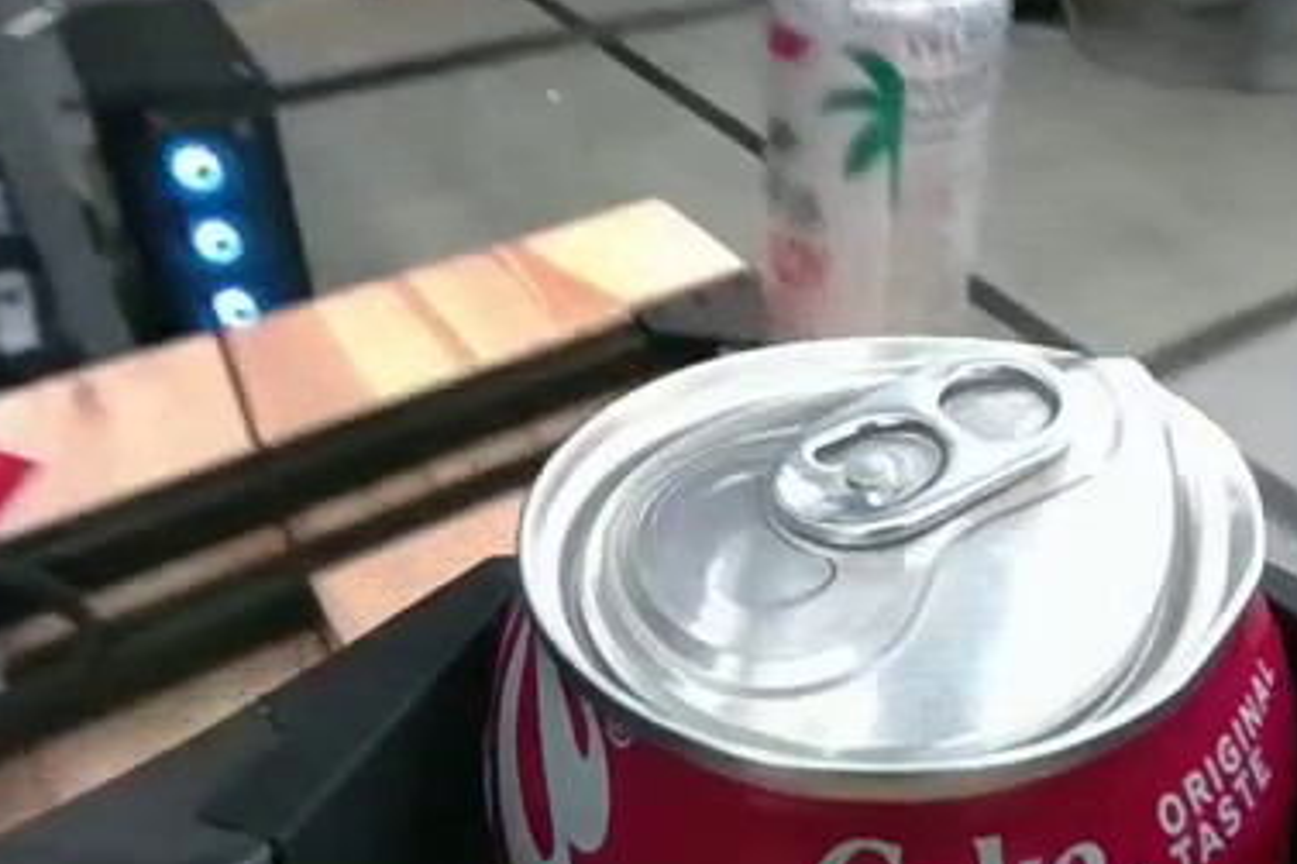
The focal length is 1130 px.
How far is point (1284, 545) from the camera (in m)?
1.59
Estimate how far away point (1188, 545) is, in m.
0.08
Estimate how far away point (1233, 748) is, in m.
0.08
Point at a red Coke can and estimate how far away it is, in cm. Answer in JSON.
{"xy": [899, 731], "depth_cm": 7.2}
